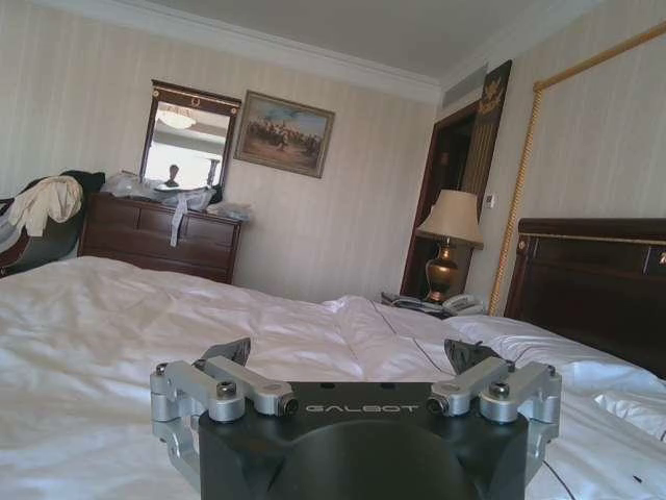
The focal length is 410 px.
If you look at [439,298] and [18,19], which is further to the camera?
[18,19]

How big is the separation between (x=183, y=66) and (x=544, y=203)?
311.1 centimetres

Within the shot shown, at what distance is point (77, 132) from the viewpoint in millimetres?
3454

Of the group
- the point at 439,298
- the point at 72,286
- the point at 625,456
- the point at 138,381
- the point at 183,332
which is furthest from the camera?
the point at 439,298

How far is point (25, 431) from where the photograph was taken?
0.523m

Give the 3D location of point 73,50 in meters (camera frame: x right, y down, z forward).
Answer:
(-2.150, -1.711, 3.401)

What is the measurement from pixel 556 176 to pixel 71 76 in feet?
12.361

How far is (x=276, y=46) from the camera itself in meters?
3.648

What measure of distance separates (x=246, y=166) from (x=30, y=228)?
1711 millimetres

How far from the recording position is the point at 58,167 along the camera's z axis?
345.1 centimetres

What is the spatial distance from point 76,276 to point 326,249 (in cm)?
264.7

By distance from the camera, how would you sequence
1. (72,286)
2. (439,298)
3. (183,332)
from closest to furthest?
(183,332), (72,286), (439,298)

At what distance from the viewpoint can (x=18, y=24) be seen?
332.7 centimetres

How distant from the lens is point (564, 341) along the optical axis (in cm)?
160.7

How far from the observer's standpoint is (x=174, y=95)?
3484mm

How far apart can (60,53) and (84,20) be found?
13.63 inches

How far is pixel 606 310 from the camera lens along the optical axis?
5.218ft

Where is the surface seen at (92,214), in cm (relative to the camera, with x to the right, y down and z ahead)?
(-179.2, -29.7, 307.0)

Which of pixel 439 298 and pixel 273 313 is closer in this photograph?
pixel 273 313

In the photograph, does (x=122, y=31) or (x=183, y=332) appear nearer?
(x=183, y=332)

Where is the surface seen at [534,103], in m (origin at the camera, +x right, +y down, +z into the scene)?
(1.209, -0.878, 2.372)

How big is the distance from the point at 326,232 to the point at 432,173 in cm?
114.3

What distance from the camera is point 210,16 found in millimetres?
3447
